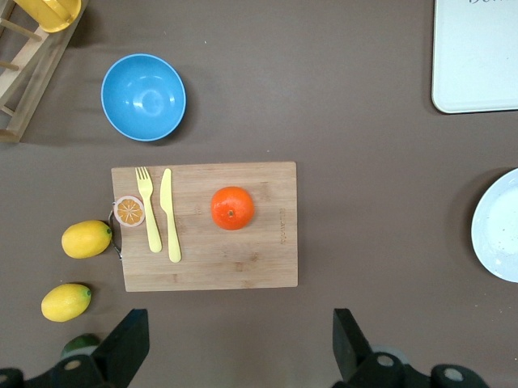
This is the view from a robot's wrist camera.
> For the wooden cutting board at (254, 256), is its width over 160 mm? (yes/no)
yes
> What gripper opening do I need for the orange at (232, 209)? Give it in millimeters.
72 mm
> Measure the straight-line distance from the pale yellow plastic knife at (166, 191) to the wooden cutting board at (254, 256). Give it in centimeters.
20.0 cm
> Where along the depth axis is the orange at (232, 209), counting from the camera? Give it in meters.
0.513 m
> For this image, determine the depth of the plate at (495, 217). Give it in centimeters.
58.4 cm
